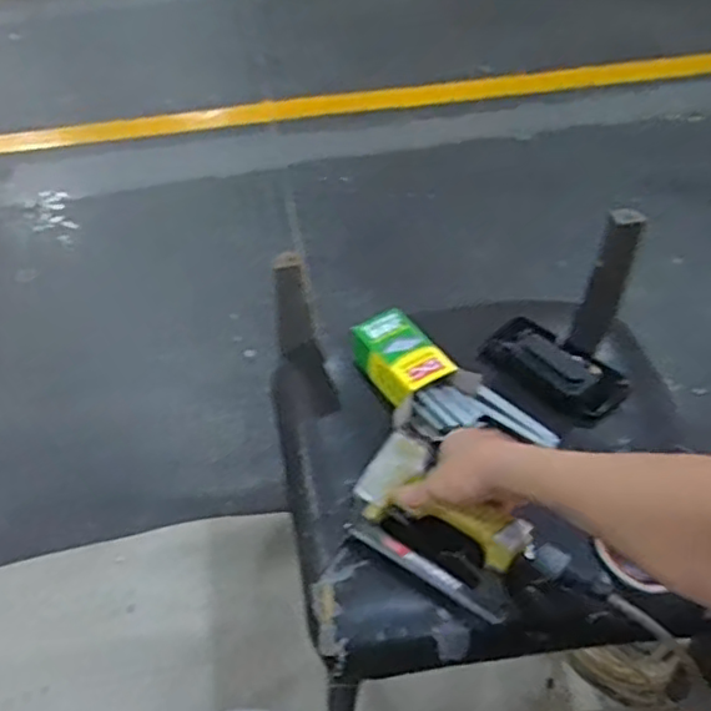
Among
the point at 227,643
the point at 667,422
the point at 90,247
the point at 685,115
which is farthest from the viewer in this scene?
the point at 685,115

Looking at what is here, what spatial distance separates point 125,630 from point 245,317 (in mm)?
813

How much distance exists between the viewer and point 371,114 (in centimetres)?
262.4

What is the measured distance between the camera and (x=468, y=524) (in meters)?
0.718

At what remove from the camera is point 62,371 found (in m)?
1.662

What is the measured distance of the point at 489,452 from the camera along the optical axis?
633 mm

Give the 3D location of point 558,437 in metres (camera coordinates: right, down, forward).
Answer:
(0.220, 0.093, 0.823)

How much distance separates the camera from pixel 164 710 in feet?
3.421

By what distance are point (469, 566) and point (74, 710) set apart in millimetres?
735

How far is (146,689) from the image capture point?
1.081 m

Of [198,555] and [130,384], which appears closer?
[198,555]

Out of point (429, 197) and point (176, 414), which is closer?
point (176, 414)

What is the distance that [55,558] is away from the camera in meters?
1.208

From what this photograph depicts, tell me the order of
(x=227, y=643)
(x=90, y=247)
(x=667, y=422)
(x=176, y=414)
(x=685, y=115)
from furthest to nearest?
(x=685, y=115) → (x=90, y=247) → (x=176, y=414) → (x=227, y=643) → (x=667, y=422)

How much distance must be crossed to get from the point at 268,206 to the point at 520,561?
1404mm

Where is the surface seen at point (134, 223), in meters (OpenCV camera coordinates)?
(-0.589, -0.340, 1.980)

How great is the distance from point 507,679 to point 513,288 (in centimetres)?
109.7

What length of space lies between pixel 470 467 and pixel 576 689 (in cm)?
61.3

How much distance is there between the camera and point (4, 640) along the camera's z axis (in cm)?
110.4

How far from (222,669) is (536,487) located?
757mm

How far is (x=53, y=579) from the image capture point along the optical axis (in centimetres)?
117.9

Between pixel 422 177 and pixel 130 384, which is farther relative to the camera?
pixel 422 177

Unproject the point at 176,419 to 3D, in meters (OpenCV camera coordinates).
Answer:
(-0.385, 0.141, 1.556)
